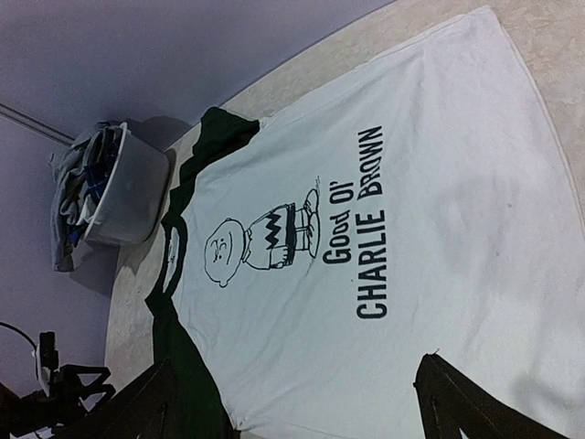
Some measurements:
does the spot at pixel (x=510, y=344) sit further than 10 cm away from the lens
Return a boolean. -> true
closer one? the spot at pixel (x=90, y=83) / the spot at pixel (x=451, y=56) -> the spot at pixel (x=451, y=56)
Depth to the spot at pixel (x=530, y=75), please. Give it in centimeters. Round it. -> approximately 23 cm
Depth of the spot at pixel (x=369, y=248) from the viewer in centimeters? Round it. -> approximately 29 cm
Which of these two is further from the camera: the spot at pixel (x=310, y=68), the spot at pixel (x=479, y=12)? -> the spot at pixel (x=310, y=68)
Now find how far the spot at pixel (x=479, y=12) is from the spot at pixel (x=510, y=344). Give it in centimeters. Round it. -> approximately 37 cm
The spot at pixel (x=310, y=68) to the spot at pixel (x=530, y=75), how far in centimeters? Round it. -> approximately 33 cm
